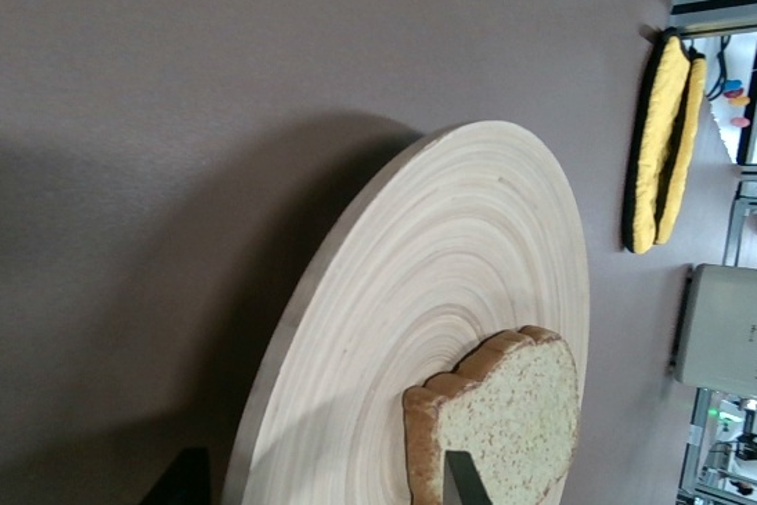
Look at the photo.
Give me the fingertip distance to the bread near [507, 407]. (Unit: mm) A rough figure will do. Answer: 158 mm
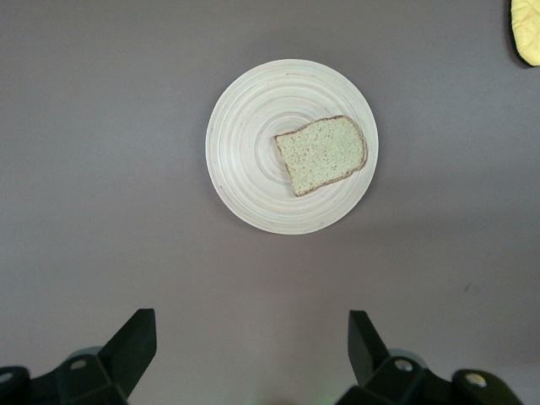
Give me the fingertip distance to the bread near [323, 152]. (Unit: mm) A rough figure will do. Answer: 448 mm
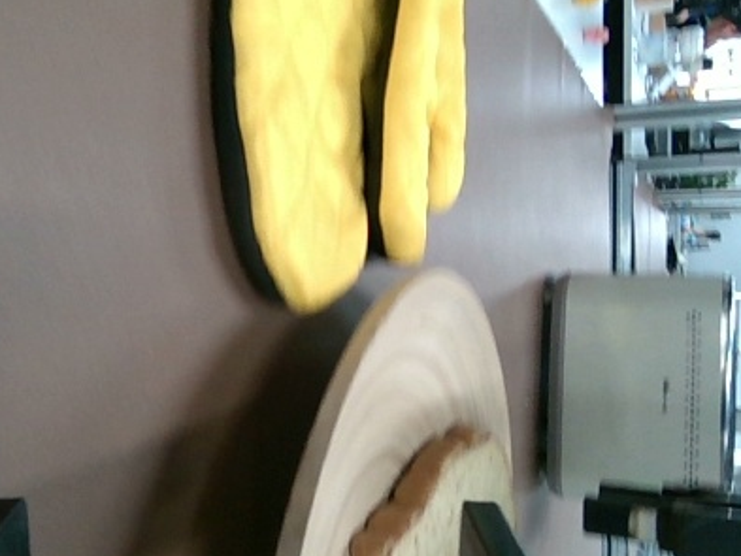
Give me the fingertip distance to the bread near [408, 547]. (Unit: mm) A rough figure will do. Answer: 173 mm
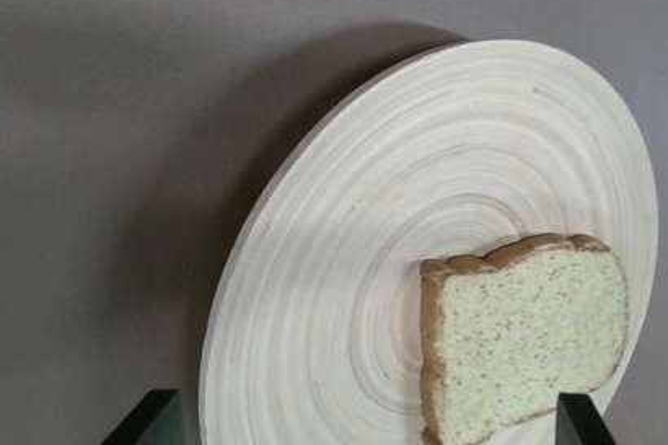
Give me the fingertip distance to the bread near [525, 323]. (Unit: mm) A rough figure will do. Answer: 222 mm
